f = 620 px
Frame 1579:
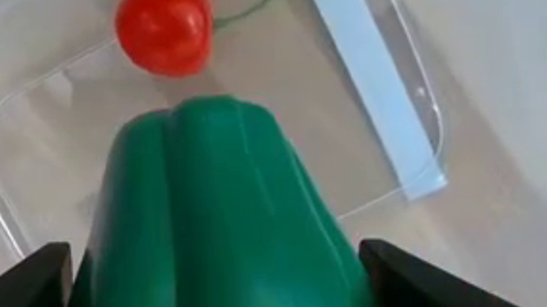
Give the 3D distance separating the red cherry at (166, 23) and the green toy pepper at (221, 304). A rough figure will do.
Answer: around 9 cm
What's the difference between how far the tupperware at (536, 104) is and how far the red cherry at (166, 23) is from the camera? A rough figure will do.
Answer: around 4 cm
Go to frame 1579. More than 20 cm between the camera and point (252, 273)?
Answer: no
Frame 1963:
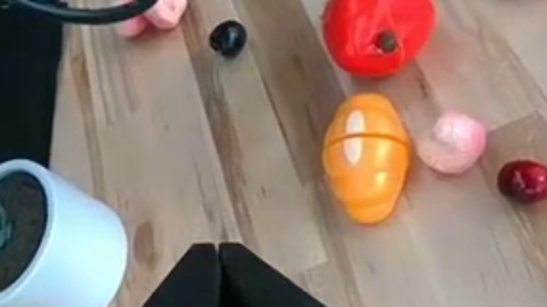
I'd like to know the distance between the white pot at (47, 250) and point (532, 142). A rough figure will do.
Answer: around 26 cm
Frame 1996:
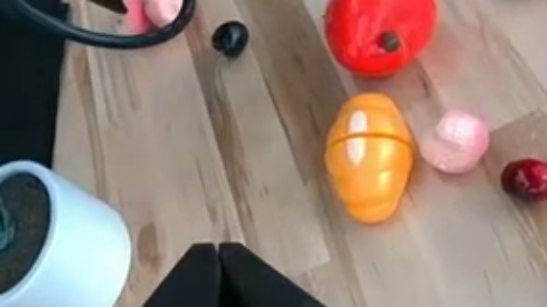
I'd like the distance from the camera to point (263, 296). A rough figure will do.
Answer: around 8 cm
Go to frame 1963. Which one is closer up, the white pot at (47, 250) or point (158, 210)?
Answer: the white pot at (47, 250)
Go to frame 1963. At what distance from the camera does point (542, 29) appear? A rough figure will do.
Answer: around 36 cm
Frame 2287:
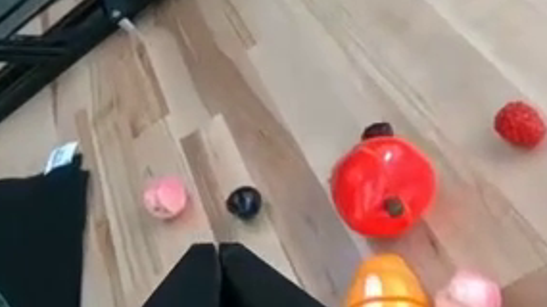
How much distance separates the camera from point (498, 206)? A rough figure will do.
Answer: around 39 cm
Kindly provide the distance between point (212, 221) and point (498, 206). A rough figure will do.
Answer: around 20 cm
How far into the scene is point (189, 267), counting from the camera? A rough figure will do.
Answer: around 9 cm
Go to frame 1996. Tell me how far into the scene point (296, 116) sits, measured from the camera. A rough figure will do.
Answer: around 40 cm
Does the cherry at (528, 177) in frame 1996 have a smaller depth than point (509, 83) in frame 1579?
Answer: no
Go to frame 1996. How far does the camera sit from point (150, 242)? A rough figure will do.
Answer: around 40 cm
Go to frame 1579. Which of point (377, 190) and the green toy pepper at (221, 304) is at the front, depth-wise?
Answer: the green toy pepper at (221, 304)
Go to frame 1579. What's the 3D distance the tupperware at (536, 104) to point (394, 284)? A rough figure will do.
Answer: around 12 cm
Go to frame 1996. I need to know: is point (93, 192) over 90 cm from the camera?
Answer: no
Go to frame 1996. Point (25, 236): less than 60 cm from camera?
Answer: yes
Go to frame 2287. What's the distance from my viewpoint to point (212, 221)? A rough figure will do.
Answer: around 48 cm
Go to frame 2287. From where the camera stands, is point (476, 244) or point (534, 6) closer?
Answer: point (476, 244)
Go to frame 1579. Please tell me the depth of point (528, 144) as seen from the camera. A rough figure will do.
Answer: around 20 cm
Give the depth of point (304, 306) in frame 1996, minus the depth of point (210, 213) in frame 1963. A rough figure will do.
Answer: -31 cm
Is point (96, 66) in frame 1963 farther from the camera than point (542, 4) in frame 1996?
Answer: yes
